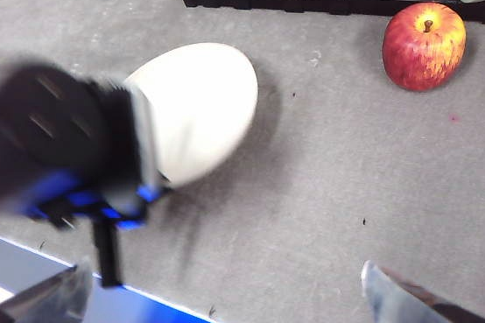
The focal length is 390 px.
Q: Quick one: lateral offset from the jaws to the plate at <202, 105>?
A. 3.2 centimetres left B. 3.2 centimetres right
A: A
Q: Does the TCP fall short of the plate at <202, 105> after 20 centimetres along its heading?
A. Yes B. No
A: A
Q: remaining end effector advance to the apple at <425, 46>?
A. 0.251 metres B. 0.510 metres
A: A
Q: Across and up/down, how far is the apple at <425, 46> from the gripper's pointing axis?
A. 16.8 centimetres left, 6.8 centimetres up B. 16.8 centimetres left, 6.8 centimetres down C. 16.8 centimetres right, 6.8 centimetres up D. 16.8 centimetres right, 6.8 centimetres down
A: C
